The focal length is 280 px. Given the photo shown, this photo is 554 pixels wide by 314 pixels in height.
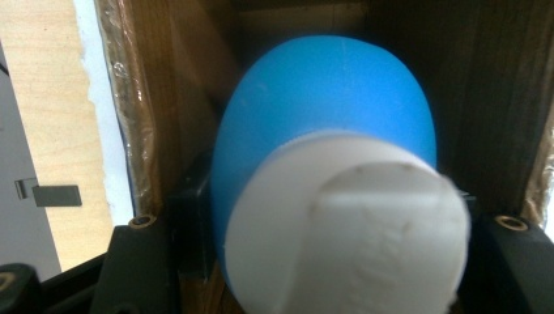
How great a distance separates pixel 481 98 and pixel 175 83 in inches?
3.72

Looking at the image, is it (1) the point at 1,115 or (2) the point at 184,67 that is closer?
(2) the point at 184,67

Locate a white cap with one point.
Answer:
(346, 221)

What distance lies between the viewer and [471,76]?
0.297ft

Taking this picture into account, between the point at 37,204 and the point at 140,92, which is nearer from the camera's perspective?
the point at 140,92

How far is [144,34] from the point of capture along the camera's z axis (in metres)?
0.069

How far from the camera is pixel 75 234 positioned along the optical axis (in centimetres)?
28.2

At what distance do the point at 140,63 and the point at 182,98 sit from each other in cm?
2.8

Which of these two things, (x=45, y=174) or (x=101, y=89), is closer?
(x=101, y=89)

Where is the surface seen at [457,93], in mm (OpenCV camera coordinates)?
(59, -21, 93)

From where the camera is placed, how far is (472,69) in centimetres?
9.0

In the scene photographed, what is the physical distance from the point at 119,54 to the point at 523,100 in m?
0.098

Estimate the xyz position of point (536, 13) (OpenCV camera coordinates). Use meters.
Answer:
(0.061, -0.034, 0.067)

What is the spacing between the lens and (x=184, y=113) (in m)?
0.089

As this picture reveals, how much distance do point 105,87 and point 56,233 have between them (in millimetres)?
166

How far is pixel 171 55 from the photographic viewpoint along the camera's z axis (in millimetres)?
86

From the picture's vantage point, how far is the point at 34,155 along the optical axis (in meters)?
0.263

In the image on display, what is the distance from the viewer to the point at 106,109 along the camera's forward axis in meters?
0.232
